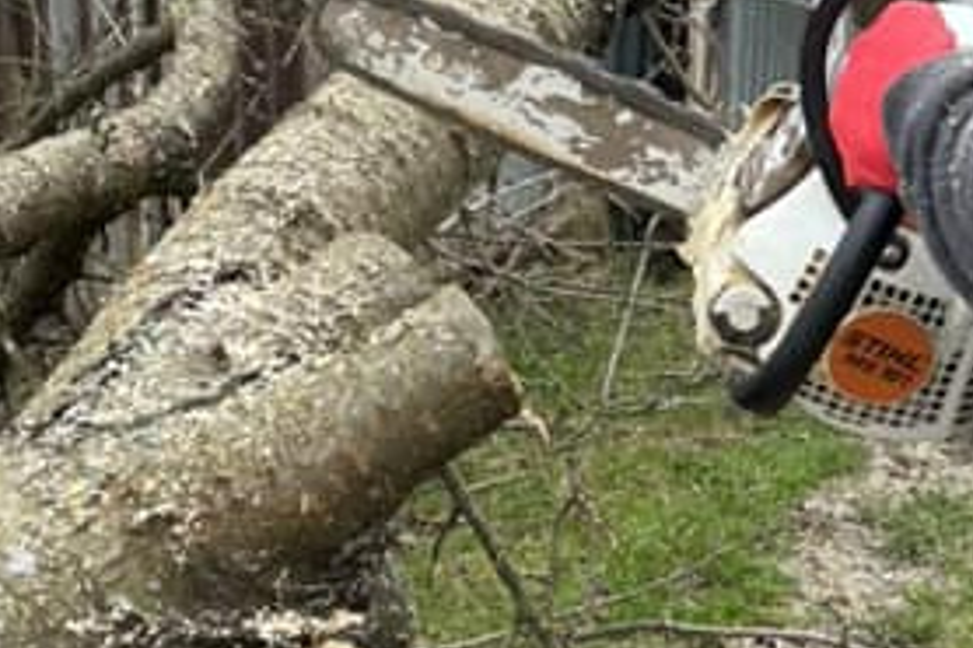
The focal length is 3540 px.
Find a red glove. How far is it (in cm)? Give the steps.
Position in the image: (873, 82)
Edges: (848, 187), (915, 1)
Size in the image = sqrt((915 - 848)**2 + (187 - 1)**2) = 198 px
Actual size ~ 10.1 cm
Distance = focal length * actual size / size in the image = 3540 * 10.1 / 198 = 180.6 cm
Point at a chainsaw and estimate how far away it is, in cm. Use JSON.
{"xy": [764, 222], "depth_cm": 189.0}
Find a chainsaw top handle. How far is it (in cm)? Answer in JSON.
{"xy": [852, 201], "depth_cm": 184.4}
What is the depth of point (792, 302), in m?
1.882
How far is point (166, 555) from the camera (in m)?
1.726
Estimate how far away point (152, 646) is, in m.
1.720
